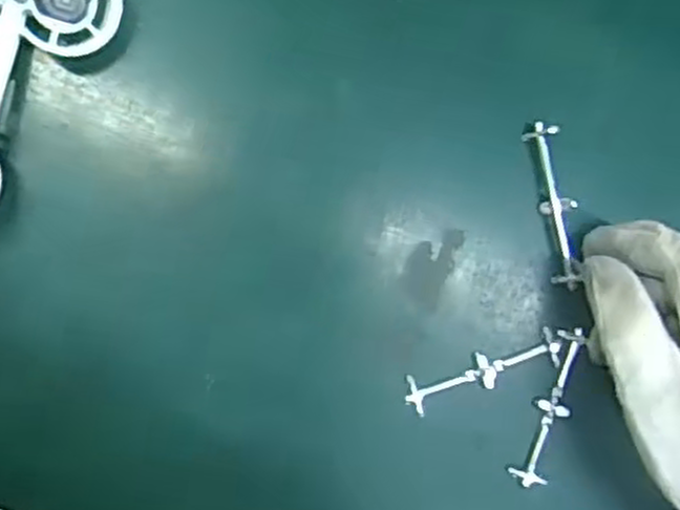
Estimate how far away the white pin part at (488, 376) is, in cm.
36.4
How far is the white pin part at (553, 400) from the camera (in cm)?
36.9
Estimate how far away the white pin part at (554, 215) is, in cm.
36.6
